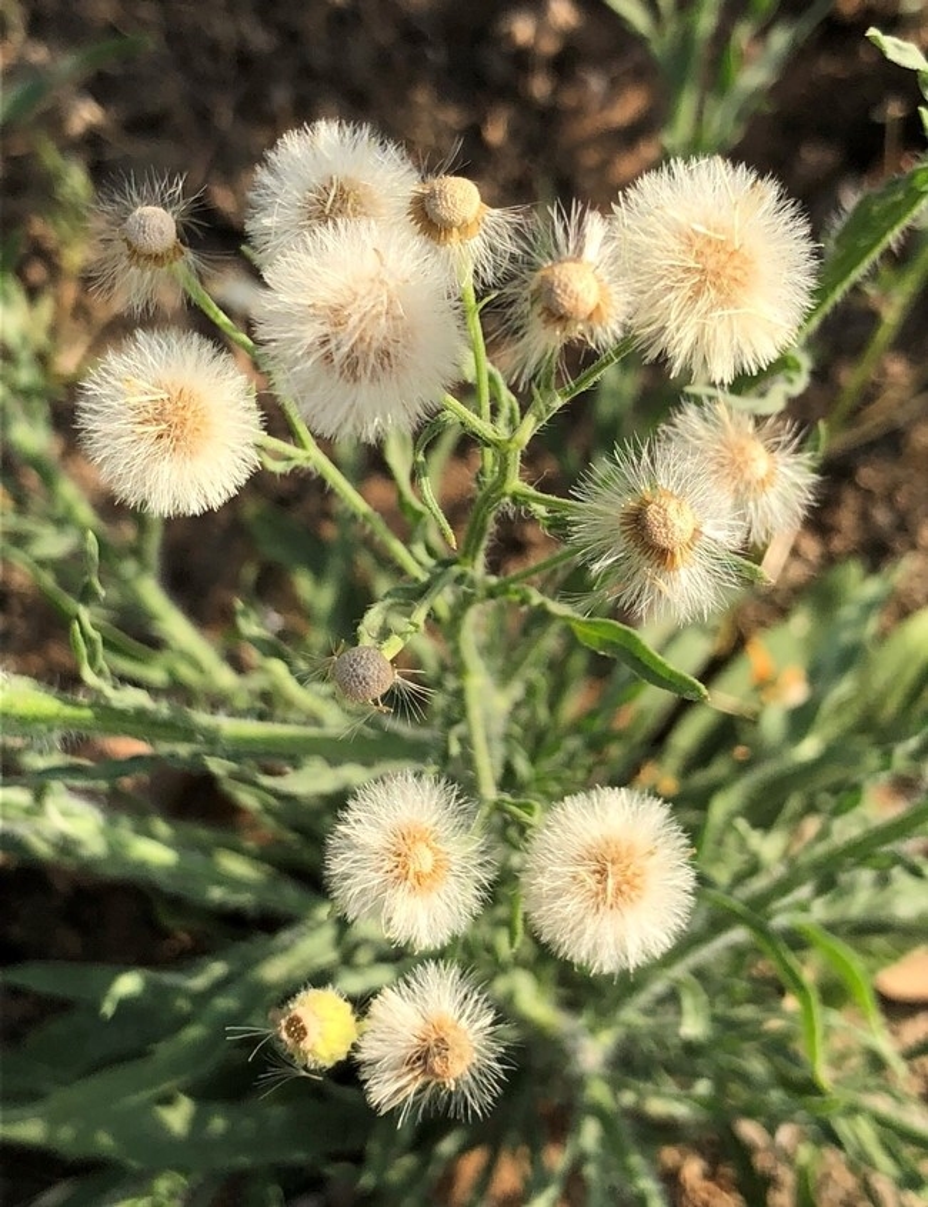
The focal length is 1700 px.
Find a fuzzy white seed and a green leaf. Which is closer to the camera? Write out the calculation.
Fuzzy white seed: at (713, 266), depth ≈ 11.7 cm
Green leaf: at (785, 977), depth ≈ 13.7 cm
Comparison: 11.7 < 13.7
Closer: fuzzy white seed
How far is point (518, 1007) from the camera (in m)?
0.164
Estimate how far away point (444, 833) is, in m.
0.126
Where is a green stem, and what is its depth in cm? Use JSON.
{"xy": [478, 362], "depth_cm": 11.6}
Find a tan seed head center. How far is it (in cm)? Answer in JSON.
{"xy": [717, 267], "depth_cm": 11.7}
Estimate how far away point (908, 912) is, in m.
0.166
